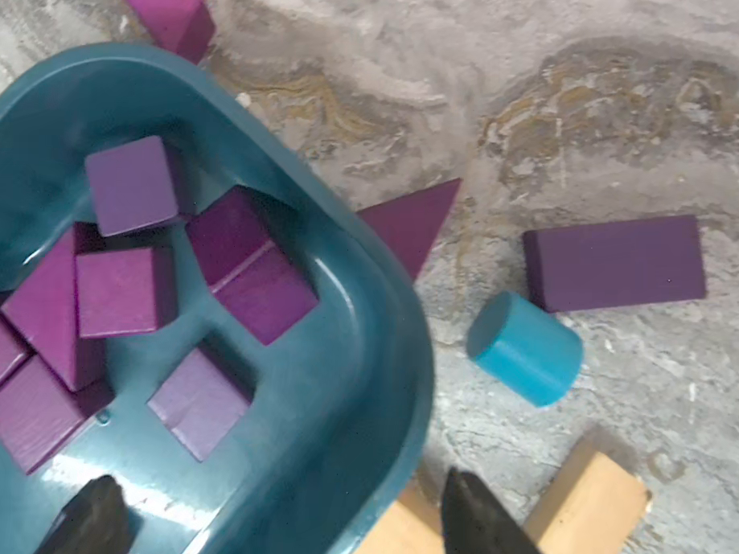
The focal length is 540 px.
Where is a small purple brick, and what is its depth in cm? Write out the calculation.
Location: (34, 415)
Opposite edges: (13, 374), (74, 436)
Size in pixels = √((74 − 13)² + (436 − 374)²) = 87 px
Actual size ≈ 3.1 cm
Depth = focal length × actual size ÷ size in pixels = 540 × 3.1 ÷ 87 = 19.2 cm
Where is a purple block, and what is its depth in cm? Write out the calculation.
Location: (608, 264)
Opposite edges: (527, 272), (702, 256)
Size in pixels = √((702 − 527)² + (272 − 256)²) = 176 px
Actual size ≈ 6.4 cm
Depth = focal length × actual size ÷ size in pixels = 540 × 6.4 ÷ 176 = 19.6 cm
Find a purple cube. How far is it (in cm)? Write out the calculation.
Location: (125, 281)
Opposite edges: (78, 295), (175, 288)
Size in pixels = √((175 − 78)² + (295 − 288)²) = 97 px
Actual size ≈ 3.5 cm
Depth = focal length × actual size ÷ size in pixels = 540 × 3.5 ÷ 97 = 19.5 cm
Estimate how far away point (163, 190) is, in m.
0.203
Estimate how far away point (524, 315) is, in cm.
19.6
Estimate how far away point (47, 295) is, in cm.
20.4
